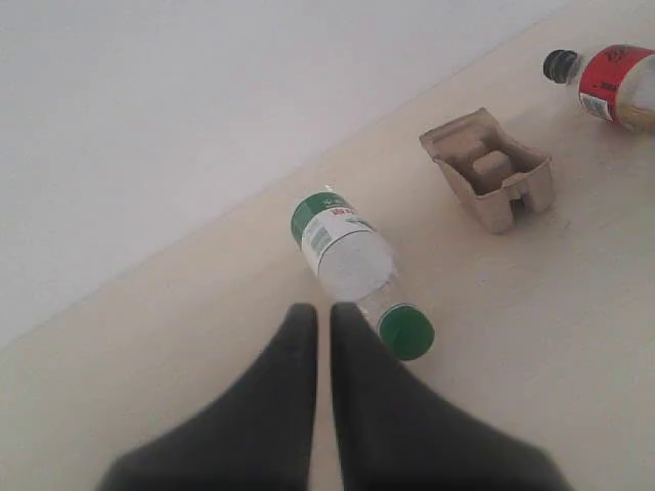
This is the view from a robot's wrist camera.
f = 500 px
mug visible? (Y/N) N
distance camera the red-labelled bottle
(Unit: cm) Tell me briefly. Looks like 40.6 cm.
